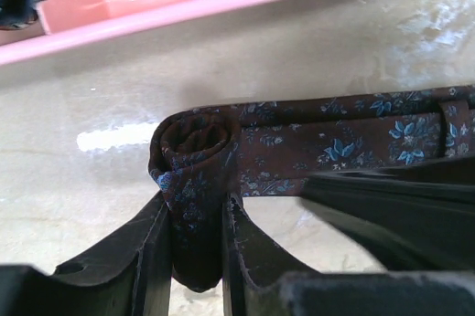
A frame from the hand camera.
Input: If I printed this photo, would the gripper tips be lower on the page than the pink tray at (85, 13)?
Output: yes
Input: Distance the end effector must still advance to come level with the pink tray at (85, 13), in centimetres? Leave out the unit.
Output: 5.2
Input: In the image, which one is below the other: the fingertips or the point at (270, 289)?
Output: the point at (270, 289)
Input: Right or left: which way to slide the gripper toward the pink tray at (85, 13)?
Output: left
